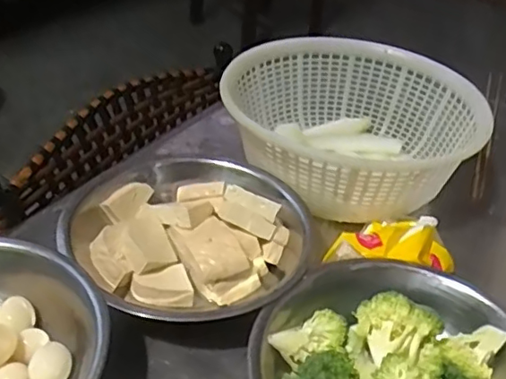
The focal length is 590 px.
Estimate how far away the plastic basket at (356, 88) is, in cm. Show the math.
Edges: (231, 116), (493, 117)
Real size ≈ 25.6 cm
Size in the image = √((493 − 231)² + (117 − 116)²) = 262 px
Depth = focal length × real size / size in the image = 590 × 25.6 / 262 = 57.6 cm
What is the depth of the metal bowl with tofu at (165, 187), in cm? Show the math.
Edges: (56, 238), (315, 238)
Real size ≈ 20.5 cm
Size in the image = 315 − 56 = 259 px
Depth = focal length × real size / size in the image = 590 × 20.5 / 259 = 46.7 cm
